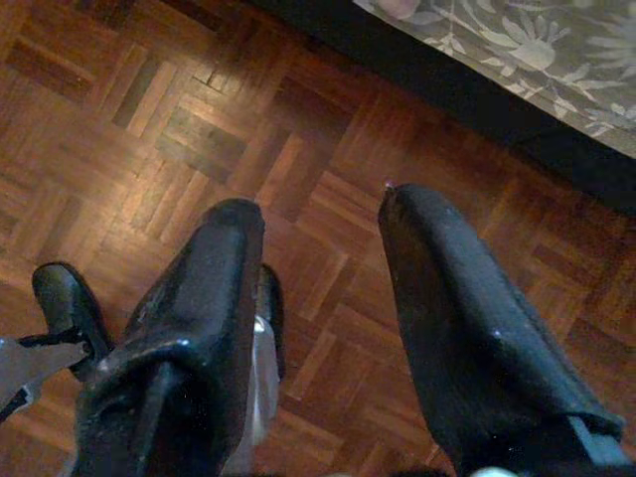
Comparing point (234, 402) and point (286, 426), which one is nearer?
point (234, 402)

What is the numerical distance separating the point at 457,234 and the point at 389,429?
2.412ft

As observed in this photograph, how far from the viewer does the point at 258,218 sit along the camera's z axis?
87 millimetres

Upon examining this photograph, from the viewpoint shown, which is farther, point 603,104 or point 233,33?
point 233,33

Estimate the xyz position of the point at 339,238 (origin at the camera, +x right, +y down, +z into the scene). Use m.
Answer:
(0.044, 0.007, 0.688)

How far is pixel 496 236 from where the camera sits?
2.298 ft

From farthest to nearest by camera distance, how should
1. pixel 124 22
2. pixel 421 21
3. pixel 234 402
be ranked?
pixel 124 22
pixel 421 21
pixel 234 402

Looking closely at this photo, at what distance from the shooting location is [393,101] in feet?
2.20

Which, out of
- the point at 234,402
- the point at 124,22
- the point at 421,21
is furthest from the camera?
the point at 124,22

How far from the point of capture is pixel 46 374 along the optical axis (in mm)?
502

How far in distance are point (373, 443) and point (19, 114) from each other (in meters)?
0.81

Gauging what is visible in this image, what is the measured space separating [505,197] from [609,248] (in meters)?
0.22

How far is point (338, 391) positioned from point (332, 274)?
0.21m

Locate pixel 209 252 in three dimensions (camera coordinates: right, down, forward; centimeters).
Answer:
(-1.8, 0.3, 6.8)

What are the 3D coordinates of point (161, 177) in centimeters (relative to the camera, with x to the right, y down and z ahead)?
(-25.0, -9.3, 66.0)

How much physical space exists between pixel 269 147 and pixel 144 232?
0.818 feet

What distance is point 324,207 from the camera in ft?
2.23

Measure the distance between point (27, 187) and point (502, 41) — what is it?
0.72 metres

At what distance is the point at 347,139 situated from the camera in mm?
670

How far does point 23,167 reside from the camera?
64.9 cm

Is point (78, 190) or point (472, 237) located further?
point (78, 190)

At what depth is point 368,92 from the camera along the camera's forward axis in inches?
26.22

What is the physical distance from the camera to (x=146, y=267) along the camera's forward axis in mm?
667
